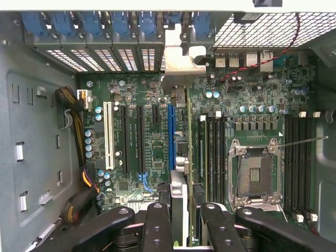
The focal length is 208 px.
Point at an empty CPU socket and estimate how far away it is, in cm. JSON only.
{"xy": [255, 173], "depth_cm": 28.7}
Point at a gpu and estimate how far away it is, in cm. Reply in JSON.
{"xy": [181, 194], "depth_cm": 13.4}
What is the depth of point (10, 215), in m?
0.14
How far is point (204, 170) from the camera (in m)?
0.28
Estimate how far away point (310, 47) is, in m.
0.24
